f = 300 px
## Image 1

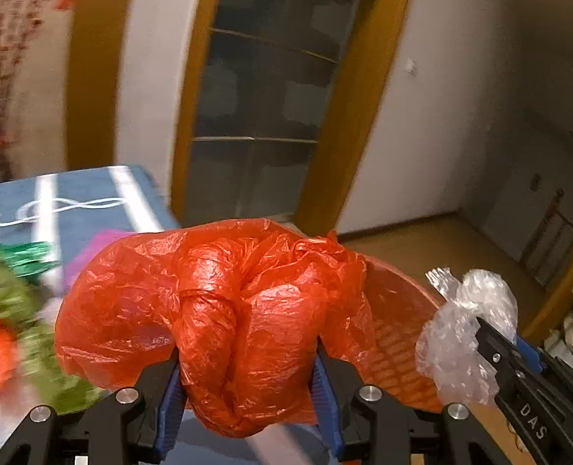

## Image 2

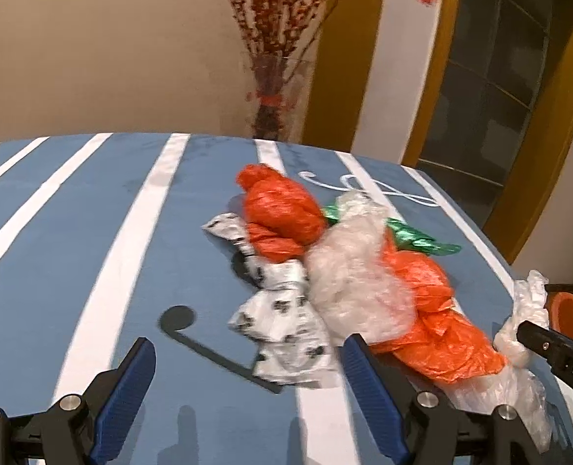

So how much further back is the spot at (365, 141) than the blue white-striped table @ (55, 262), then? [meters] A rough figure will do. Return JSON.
{"result_m": 0.8}
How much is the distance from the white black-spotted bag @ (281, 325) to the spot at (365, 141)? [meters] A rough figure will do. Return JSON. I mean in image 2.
{"result_m": 0.9}
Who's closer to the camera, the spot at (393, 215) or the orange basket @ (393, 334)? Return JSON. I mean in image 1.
{"result": "orange basket @ (393, 334)"}
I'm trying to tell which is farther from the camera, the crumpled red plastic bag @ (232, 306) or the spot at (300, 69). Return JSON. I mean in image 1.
{"result": "spot at (300, 69)"}
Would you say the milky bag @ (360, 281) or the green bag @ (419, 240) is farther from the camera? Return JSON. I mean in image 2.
{"result": "green bag"}
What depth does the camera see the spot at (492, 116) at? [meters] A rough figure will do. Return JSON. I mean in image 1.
{"result_m": 2.7}
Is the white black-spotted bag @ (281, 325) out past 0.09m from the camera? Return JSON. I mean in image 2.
{"result": true}
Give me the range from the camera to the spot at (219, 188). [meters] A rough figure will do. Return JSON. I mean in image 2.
{"result_m": 0.3}
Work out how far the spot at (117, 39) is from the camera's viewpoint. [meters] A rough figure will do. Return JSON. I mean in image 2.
{"result_m": 0.6}
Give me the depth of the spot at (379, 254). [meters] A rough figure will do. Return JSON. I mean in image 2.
{"result_m": 0.2}
